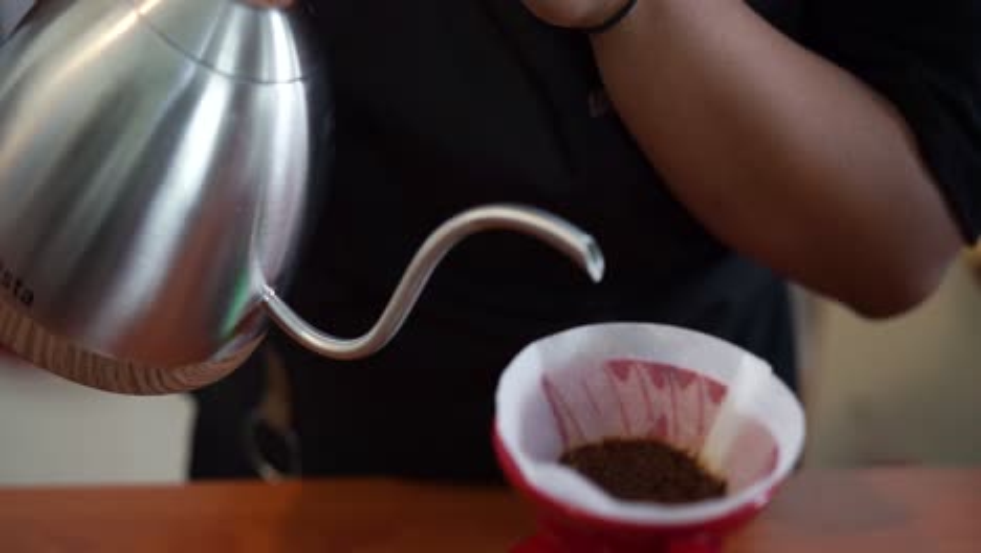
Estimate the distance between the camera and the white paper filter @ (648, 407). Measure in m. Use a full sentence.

Measured from the camera, the white paper filter @ (648, 407) is 0.706 meters away.

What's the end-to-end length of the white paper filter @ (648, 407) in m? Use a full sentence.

Judging from the image, the white paper filter @ (648, 407) is about 0.118 meters long.

